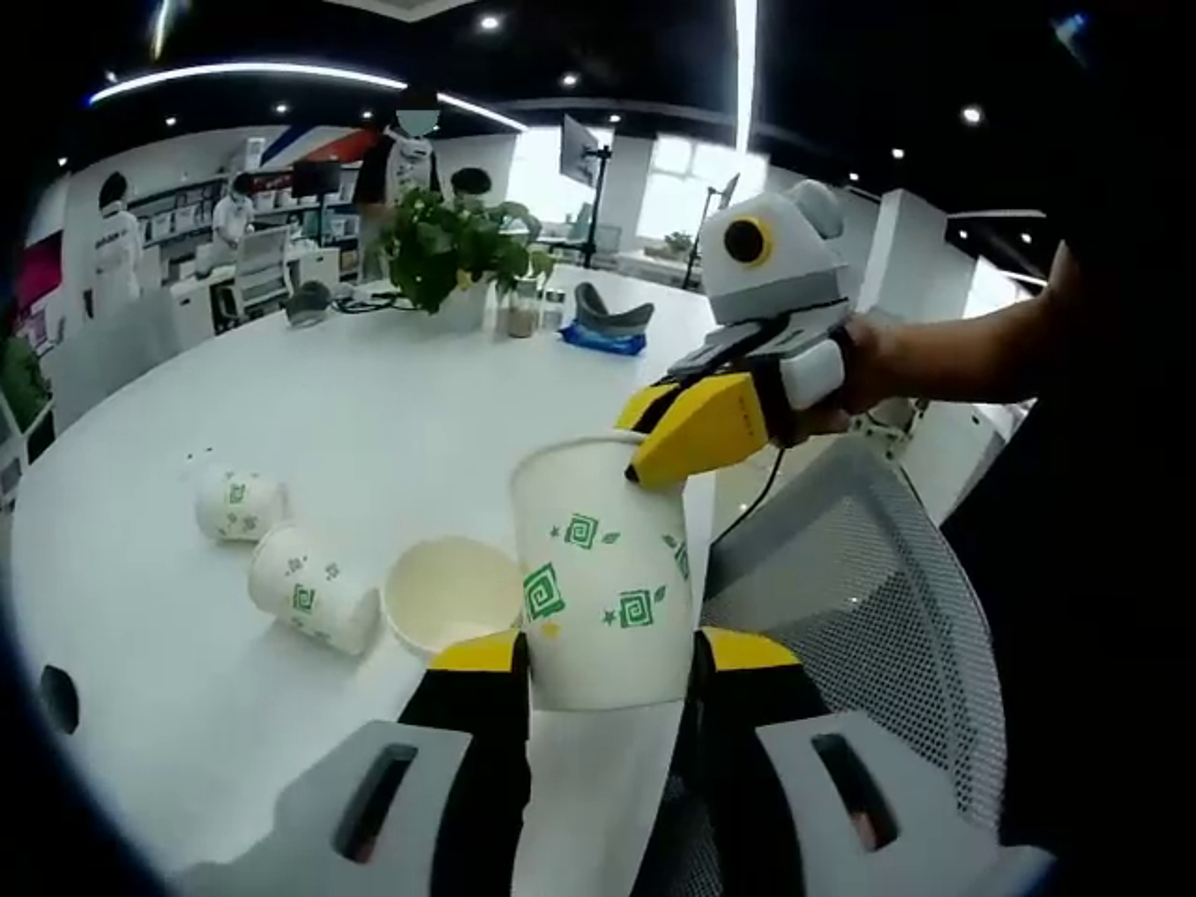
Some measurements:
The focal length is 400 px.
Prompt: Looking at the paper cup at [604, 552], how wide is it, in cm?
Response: 4.8

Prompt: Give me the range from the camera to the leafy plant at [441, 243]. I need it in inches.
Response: 23.5

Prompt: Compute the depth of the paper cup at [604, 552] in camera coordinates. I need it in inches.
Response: 4.1

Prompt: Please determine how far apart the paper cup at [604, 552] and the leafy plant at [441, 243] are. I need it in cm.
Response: 69.5

